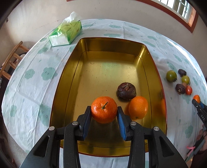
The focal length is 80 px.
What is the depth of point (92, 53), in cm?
20.8
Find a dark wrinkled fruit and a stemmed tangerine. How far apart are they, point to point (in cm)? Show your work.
Dark wrinkled fruit: at (127, 90), depth ≈ 14.0 cm
Stemmed tangerine: at (104, 109), depth ≈ 10.2 cm
Offset across the image ≈ 4.7 cm
Depth offset = 14.0 − 10.2 = 3.8 cm
Straight-line distance = √(offset across the image² + depth offset²) = √(4.7² + 3.8²) = 6.0 cm
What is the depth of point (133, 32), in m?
0.304
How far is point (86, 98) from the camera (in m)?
0.153
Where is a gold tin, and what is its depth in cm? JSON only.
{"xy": [60, 82], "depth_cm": 11.7}
